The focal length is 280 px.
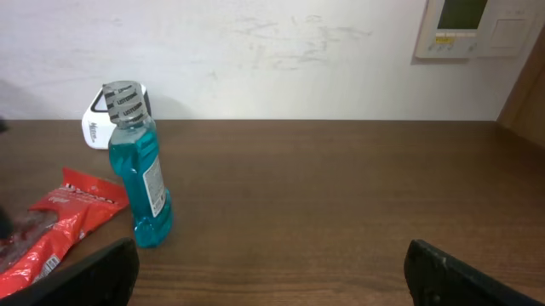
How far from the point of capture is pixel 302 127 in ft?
1.98

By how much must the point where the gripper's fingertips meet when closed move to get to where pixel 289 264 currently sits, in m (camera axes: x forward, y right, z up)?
(0.195, 0.020, -0.084)

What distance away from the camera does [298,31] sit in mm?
548

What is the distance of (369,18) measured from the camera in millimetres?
539

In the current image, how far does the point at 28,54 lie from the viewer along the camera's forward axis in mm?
554

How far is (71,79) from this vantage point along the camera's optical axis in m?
0.58

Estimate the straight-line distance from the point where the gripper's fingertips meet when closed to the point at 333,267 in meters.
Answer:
0.22

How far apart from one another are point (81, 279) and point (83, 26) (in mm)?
626

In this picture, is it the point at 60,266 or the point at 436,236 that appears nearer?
the point at 60,266

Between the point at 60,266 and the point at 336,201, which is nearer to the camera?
the point at 60,266

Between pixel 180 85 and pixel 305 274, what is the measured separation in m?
0.47

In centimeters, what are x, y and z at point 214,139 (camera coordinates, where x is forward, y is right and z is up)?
(54.2, -10.9, 2.4)

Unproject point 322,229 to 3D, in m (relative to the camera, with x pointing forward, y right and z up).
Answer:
(0.335, 0.063, -0.094)

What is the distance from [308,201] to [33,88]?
0.63 meters

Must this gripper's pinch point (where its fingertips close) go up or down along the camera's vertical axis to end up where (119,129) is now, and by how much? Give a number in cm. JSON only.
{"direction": "up", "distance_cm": 5.6}

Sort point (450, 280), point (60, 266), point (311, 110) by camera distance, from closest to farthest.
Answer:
point (450, 280)
point (60, 266)
point (311, 110)

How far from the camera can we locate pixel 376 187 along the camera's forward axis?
41.1 centimetres

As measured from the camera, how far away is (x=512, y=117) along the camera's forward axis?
24.58 inches

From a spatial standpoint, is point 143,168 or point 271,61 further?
point 271,61

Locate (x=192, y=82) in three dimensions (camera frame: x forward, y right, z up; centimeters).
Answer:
(59.3, -16.6, 14.9)

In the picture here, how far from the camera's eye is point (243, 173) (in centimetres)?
43.8

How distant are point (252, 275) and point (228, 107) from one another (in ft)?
1.38

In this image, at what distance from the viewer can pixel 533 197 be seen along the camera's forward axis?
15.70 inches

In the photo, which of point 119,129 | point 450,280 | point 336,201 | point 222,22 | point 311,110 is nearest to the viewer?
point 450,280

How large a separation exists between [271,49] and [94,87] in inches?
15.30

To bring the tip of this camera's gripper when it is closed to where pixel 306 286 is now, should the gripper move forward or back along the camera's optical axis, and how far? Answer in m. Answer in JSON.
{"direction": "forward", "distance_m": 0.173}

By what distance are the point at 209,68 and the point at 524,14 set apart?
638 mm
